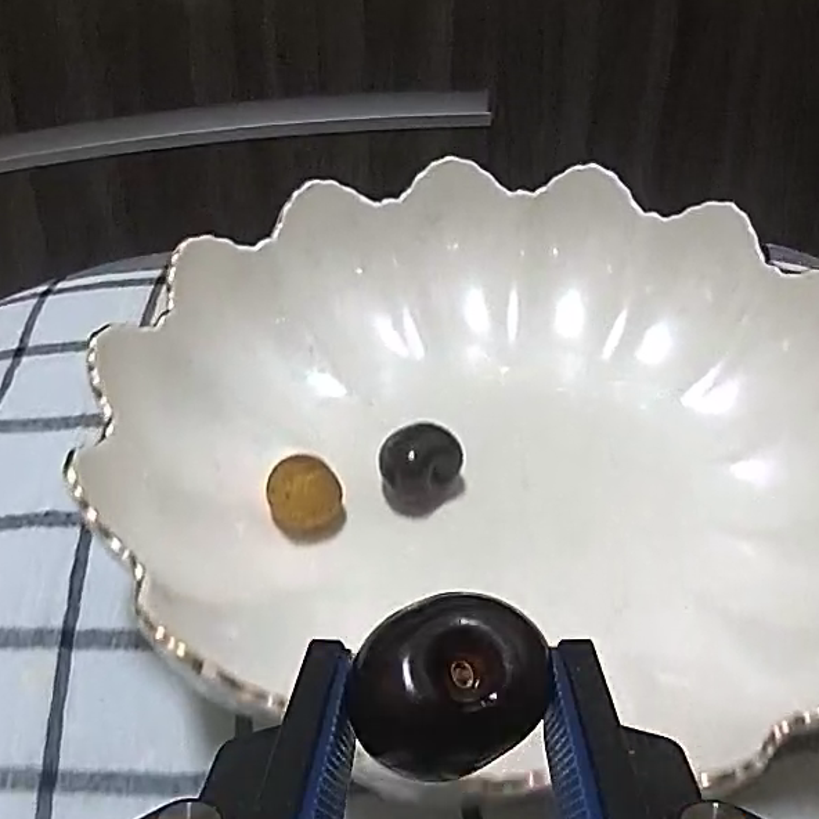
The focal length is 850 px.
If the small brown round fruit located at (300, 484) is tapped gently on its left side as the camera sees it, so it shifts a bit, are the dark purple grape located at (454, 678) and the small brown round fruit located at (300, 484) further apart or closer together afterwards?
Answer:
Closer together.
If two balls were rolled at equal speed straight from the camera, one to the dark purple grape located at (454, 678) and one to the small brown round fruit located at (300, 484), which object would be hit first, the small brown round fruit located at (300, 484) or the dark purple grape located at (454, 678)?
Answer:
The dark purple grape.
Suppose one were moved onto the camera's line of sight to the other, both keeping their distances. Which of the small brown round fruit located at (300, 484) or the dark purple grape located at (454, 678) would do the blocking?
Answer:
The dark purple grape.
